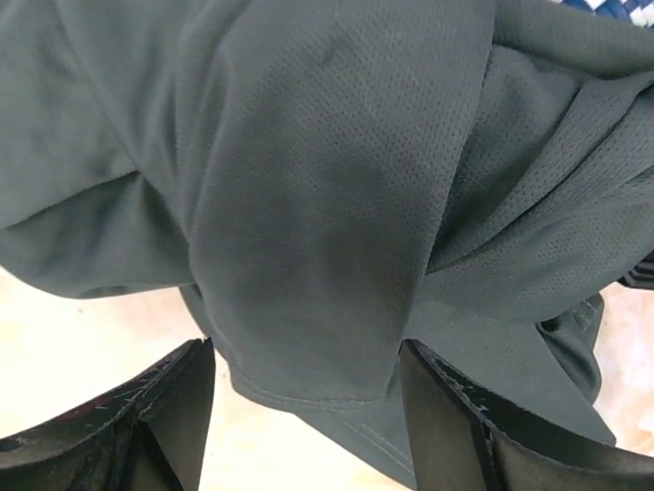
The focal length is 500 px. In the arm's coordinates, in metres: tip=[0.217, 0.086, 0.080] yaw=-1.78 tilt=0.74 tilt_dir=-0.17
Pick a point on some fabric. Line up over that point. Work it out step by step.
Fabric: at (395, 169)
Spot straight below the gripper: (303, 347)
Offset right in the picture ≈ 0.022 m
Offset up in the picture ≈ 0.050 m
Picture right, in the arm's axes = (cos(yaw), sin(yaw)) = (cos(-1.78), sin(-1.78)) = (-0.208, -0.978)
Picture up, in the arm's axes = (-sin(yaw), cos(yaw)) = (0.978, -0.208)
Move = offset right × picture right + offset up × picture up = 0.022 × (-0.208, -0.978) + 0.050 × (0.978, -0.208) = (0.044, -0.032) m
New position = tip + move = (0.217, 0.086) + (0.044, -0.032) = (0.261, 0.054) m
Distance to move = √(0.044² + (-0.032)²) = 0.054 m
Already lined up (within 0.02 m)? 0.054 ≥ 0.02, so no
